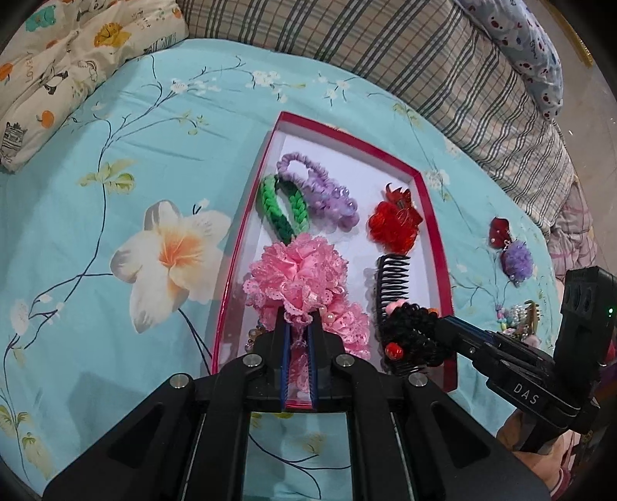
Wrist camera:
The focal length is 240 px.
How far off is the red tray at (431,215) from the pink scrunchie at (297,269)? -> 9 in
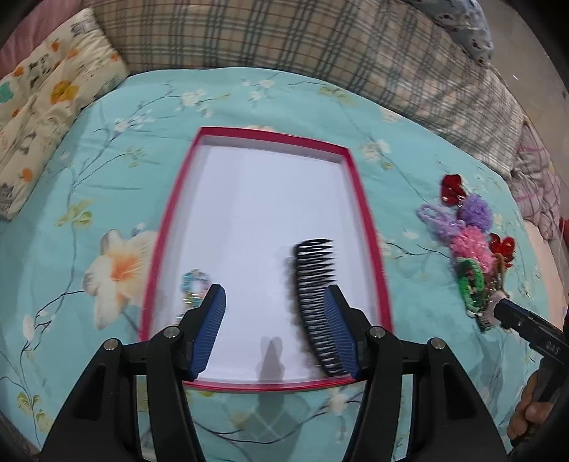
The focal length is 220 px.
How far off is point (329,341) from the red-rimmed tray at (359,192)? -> 7 in
